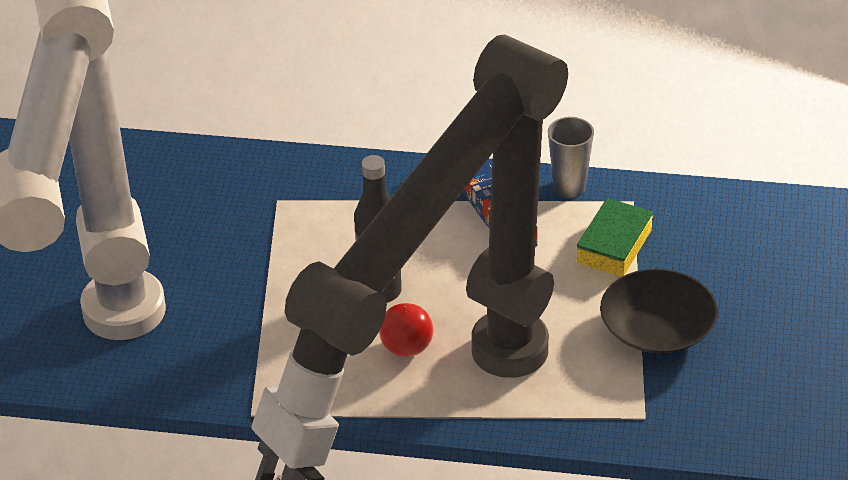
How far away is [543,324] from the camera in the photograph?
9.797ft

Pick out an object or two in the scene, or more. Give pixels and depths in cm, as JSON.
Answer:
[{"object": "cup", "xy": [570, 155], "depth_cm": 316.0}, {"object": "sponge", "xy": [614, 237], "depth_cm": 310.6}]

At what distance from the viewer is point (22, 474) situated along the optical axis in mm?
3658

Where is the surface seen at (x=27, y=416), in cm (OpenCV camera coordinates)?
(-52.7, 23.5, 296.7)

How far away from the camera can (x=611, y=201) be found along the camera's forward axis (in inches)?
124.45

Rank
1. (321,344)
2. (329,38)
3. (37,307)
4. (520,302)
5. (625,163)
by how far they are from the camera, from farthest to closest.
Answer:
(329,38) → (625,163) → (37,307) → (520,302) → (321,344)

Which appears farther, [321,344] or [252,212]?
[252,212]

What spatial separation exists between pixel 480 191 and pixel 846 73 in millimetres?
1429

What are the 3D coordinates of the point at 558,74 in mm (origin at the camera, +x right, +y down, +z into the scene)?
(162, -199, 2682)

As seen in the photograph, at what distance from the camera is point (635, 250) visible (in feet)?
10.224

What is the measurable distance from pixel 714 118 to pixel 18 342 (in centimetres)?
170.6

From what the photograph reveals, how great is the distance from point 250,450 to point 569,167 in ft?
2.750

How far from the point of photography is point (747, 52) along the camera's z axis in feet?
14.528

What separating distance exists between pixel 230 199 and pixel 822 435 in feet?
3.047

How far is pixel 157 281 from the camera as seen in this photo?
307.0cm

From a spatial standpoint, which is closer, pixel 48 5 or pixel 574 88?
pixel 48 5

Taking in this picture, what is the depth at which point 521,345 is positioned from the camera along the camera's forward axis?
2953 mm

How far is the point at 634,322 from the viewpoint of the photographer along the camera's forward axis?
302.8 centimetres
